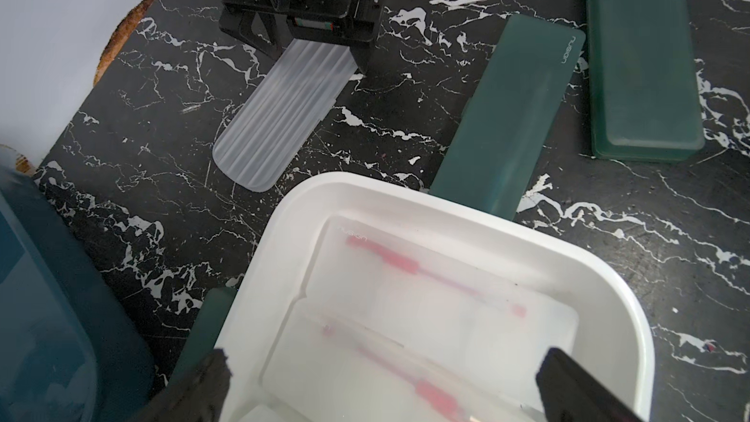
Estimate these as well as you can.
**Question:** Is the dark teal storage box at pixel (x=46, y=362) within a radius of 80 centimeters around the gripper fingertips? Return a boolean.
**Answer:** true

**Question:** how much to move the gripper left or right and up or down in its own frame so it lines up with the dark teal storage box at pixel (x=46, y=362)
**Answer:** 33.8 centimeters left, then 20.3 centimeters down

